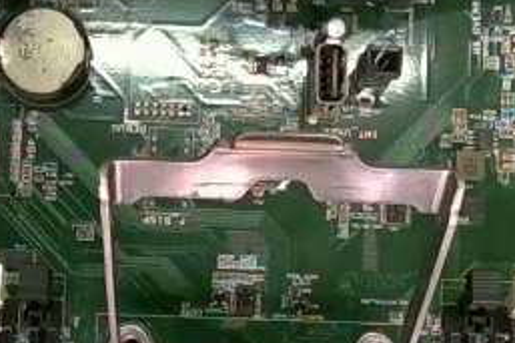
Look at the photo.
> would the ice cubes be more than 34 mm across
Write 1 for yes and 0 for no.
Ice cubes not found
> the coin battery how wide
22 mm
